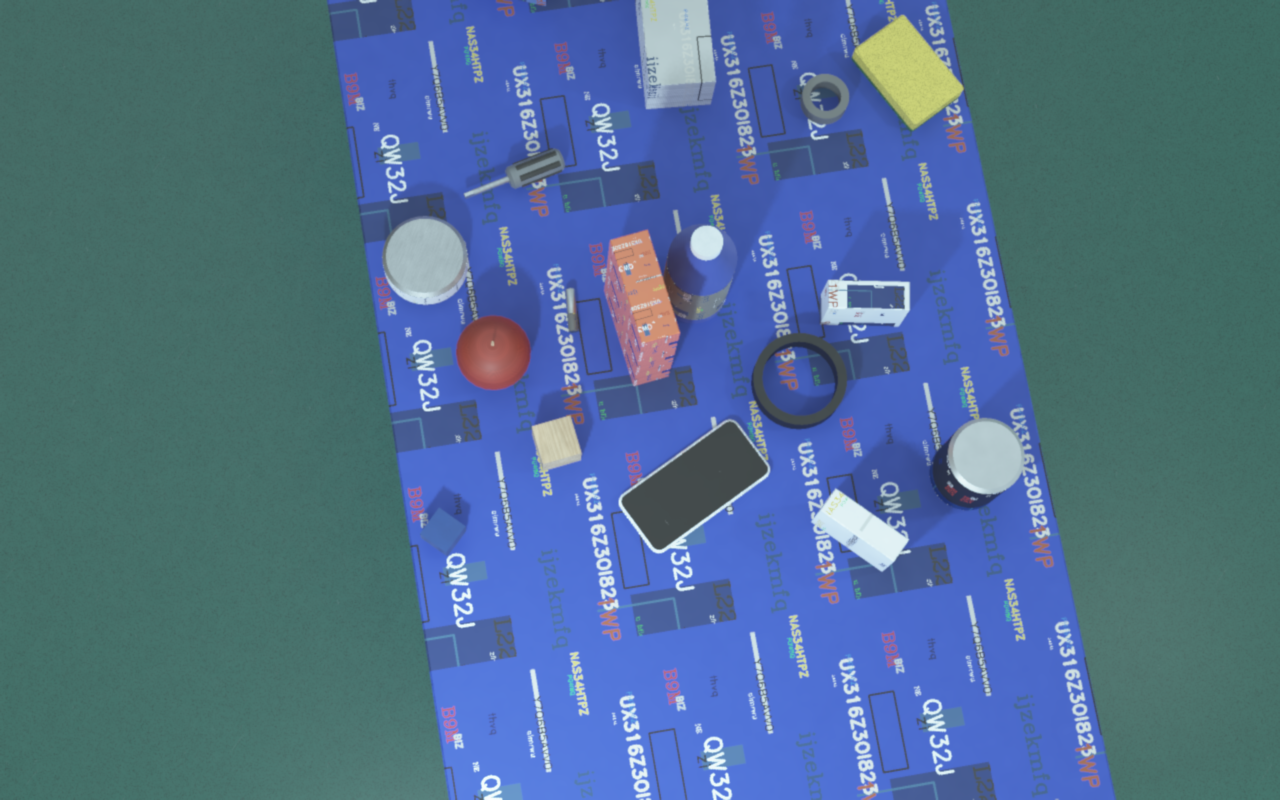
So how far away from us is the box at (864, 303) in this picture? Measure in feet. Reply in plain English.
Answer:
It's 7.1 ft away.
I'd like the distance from the camera to the can at (425, 260). Measure in feet. Reply in plain English.
Answer:
7.2 ft from the camera.
Is the point at (1195, 327) located more distant from the camera compared to the point at (969, 443)? Answer yes or no.
Answer:
Yes.
Estimate the distance that separates the point at (1115, 200) and the box at (864, 303). Measure in feet. Reply in plain English.
Answer:
About 3.9 ft.
Quick one: depth of the point at (970, 105)? Measure in feet. Reply in plain English.
Answer:
10.6 ft or so.
Depth reading at the point at (1115, 200)? Measure in feet. Reply in plain English.
Answer:
I'd estimate 10.6 ft.
Give me the depth of the point at (428, 529). Measure in feet. Reply in plain English.
Answer:
The camera is 7.0 ft from the point at (428, 529).
need distance the can at (425, 260) to the point at (969, 443)
Measure in feet. Reply in plain English.
Answer:
Close to 1.9 ft.
